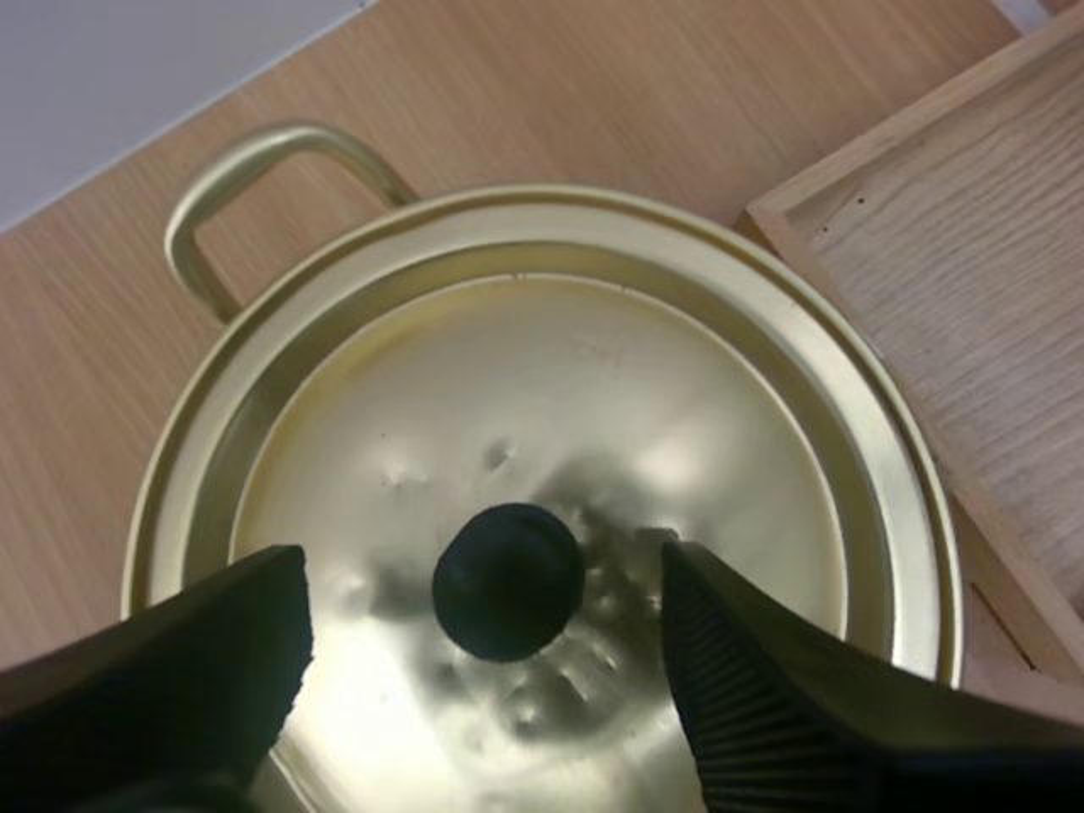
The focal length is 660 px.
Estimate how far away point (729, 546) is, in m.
0.135
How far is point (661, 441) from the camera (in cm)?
14.0
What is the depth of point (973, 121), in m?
0.209
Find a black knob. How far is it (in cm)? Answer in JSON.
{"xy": [508, 581], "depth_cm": 10.8}
